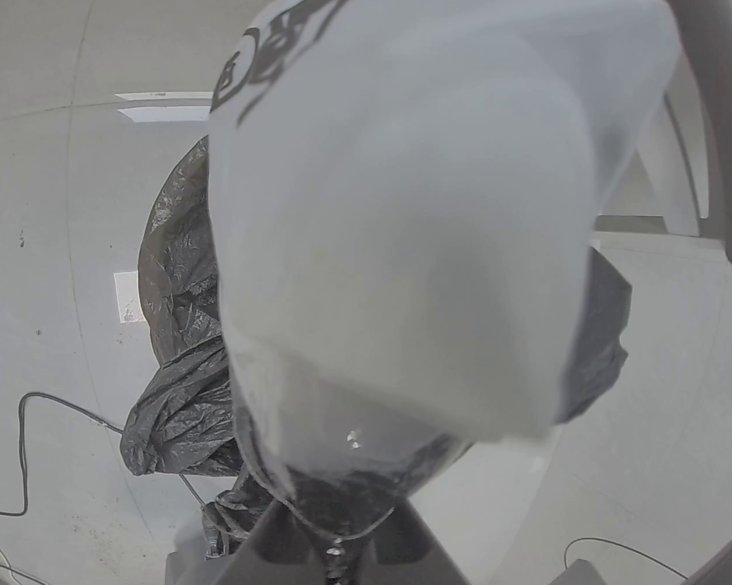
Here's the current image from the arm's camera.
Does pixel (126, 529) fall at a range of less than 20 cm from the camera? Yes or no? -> no
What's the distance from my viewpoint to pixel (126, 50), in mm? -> 263 mm
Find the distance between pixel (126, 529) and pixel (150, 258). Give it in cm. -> 63.2 cm
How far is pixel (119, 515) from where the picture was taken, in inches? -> 14.4 in
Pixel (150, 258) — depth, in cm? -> 15.4 cm
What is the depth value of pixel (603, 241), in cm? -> 79.2 cm
